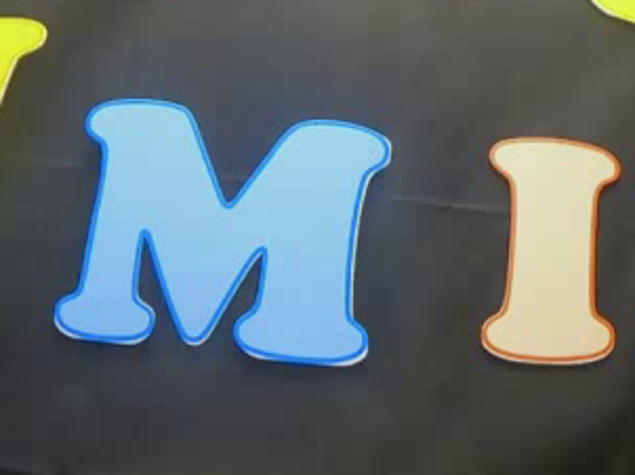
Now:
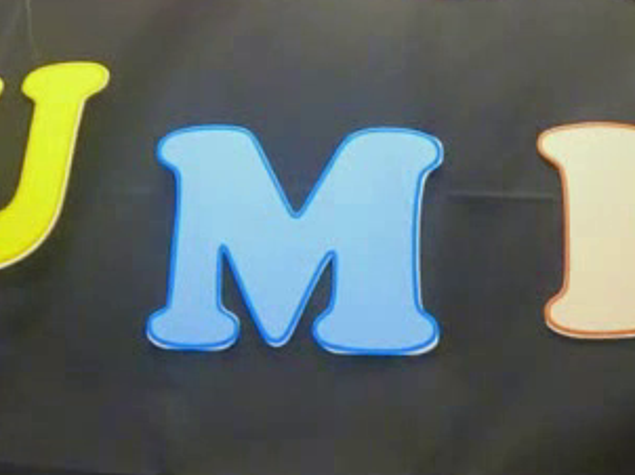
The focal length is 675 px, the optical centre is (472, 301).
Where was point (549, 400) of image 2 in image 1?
[478, 423]
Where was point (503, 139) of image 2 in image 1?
[454, 146]
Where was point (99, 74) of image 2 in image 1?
[37, 33]
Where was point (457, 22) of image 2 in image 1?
[421, 18]
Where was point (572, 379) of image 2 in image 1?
[503, 403]
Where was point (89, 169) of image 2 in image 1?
[12, 134]
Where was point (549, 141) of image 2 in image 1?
[502, 153]
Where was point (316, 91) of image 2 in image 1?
[264, 75]
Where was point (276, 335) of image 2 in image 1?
[194, 332]
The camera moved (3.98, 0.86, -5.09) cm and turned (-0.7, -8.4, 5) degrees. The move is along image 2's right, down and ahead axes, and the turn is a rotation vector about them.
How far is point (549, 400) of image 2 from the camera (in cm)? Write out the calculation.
Same point in image 1: (478, 423)
Lens distortion: too large to triangulate
Estimated depth ≈ 87.7 cm
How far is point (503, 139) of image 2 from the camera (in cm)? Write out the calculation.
Same point in image 1: (454, 146)
Lens distortion: too large to triangulate
Estimated depth ≈ 91.5 cm
